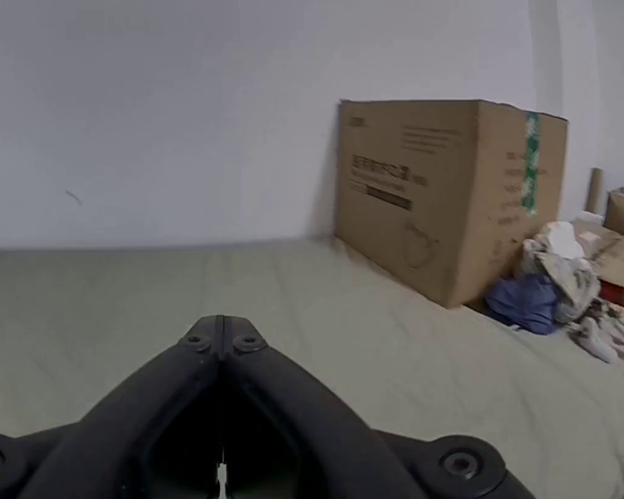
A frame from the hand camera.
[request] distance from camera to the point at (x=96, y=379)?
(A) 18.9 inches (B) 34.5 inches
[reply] A
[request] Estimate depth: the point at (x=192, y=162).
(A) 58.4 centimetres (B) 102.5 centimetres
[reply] B
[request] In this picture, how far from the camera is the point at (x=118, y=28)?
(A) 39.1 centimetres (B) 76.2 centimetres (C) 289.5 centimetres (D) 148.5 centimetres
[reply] B
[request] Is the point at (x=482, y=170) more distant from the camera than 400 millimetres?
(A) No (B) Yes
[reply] B
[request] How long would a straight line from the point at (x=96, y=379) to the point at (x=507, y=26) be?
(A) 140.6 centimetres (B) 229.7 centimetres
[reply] B
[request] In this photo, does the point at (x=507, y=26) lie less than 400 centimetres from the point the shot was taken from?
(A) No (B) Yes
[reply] B
